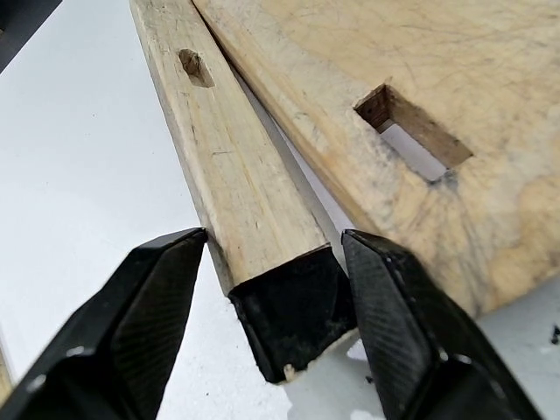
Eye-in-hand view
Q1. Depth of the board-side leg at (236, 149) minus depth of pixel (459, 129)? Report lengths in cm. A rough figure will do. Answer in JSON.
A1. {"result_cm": 2}

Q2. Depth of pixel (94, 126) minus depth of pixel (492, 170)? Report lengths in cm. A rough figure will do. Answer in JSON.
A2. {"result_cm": 11}

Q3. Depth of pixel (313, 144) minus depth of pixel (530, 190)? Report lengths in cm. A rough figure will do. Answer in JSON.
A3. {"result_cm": 3}

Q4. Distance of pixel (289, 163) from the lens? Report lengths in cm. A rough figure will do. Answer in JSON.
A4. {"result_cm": 13}

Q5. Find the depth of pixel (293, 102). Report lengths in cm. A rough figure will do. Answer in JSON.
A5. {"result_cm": 12}

